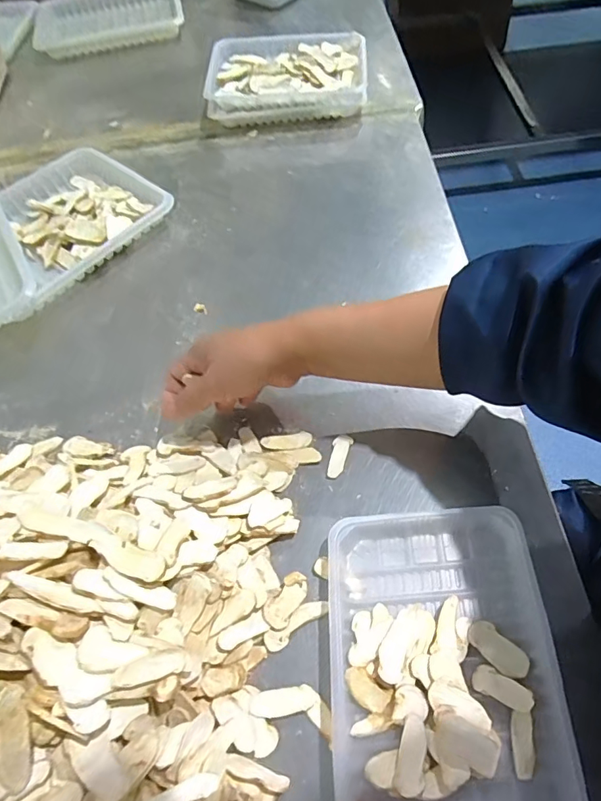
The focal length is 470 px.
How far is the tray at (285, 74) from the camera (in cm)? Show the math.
Edge pixels: (204, 85), (367, 74)
True size ≈ 24.9 cm
Size in pixels = √((367 − 204)² + (85 − 74)²) = 163 px
Depth = focal length × true size ÷ size in pixels = 470 × 24.9 ÷ 163 = 71.8 cm
